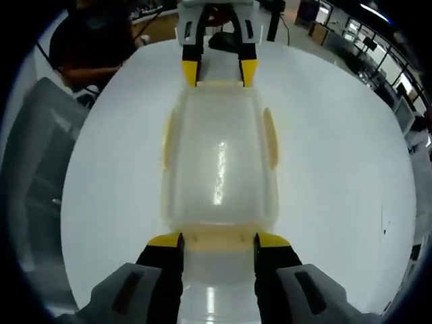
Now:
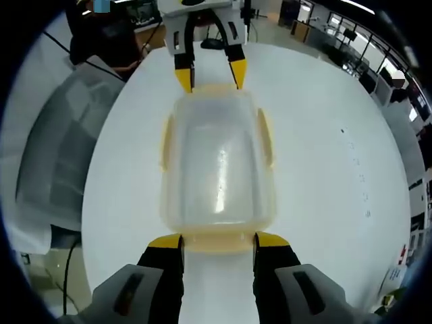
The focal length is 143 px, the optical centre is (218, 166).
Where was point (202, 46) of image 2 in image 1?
[209, 42]
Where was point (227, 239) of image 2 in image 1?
moved
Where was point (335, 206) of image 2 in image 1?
out of view
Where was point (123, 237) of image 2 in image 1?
out of view
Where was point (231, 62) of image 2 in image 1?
moved
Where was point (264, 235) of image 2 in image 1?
on the gripper
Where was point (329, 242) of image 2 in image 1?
out of view
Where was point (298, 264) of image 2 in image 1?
on the gripper
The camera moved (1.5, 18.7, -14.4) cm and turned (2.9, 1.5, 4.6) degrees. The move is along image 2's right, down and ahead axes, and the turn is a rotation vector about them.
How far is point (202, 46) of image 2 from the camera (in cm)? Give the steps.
Match in image 1: (209, 42)
Lens distortion: too large to triangulate
Estimated depth ~ 39.0 cm
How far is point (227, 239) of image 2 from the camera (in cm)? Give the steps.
Match in image 1: it moved, so can't triangulate
Estimated depth ~ 11.2 cm
